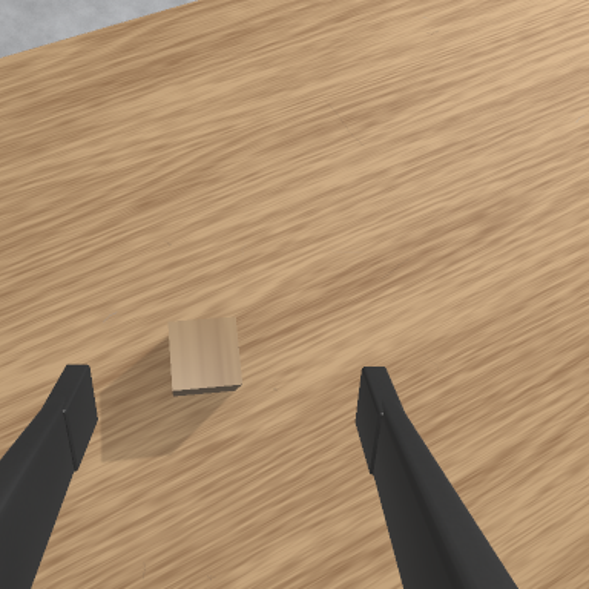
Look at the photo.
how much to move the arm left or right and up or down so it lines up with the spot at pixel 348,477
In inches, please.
right 2.1 inches, down 3.6 inches
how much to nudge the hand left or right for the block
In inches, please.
left 0.5 inches
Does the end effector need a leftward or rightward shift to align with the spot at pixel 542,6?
right
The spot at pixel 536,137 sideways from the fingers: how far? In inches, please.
right 7.0 inches
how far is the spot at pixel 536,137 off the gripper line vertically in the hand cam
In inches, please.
up 1.6 inches
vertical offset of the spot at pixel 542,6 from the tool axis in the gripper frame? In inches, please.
up 4.5 inches
